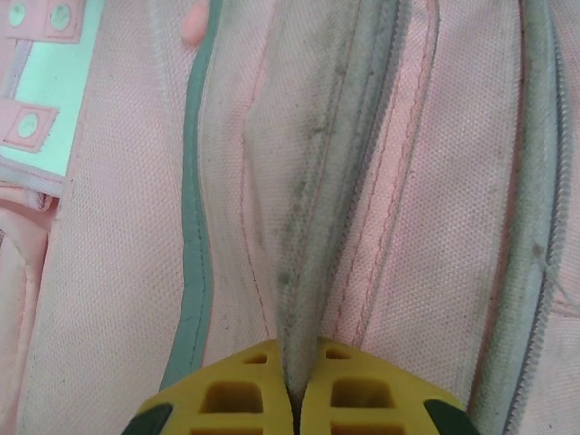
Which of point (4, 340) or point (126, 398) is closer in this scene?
point (126, 398)

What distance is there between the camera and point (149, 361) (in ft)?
0.421

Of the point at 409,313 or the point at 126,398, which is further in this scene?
the point at 126,398

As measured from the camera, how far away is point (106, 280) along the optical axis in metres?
0.134

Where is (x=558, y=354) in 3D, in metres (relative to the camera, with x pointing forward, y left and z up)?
(0.099, -0.070, -0.036)

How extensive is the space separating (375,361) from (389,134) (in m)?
0.055

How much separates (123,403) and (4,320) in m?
0.092

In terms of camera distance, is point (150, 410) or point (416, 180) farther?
point (416, 180)

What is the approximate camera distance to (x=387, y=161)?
0.322 ft

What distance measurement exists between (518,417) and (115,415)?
0.397 feet

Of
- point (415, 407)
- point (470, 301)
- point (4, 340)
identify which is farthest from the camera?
point (4, 340)

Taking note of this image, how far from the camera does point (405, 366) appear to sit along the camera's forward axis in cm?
9.1

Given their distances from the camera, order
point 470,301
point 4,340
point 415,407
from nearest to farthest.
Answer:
point 415,407, point 470,301, point 4,340

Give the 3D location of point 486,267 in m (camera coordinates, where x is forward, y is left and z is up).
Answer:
(0.093, -0.048, -0.012)

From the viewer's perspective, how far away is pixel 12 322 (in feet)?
0.581

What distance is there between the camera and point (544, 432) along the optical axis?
98mm

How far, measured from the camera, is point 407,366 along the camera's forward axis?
0.091m

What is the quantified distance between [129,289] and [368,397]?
0.092m

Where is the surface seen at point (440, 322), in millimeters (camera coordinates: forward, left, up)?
(93, -37, -25)

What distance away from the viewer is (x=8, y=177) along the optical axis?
0.184 m

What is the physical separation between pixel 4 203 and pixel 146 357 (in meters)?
0.123

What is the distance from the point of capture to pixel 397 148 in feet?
0.324

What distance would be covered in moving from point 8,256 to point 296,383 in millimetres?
170
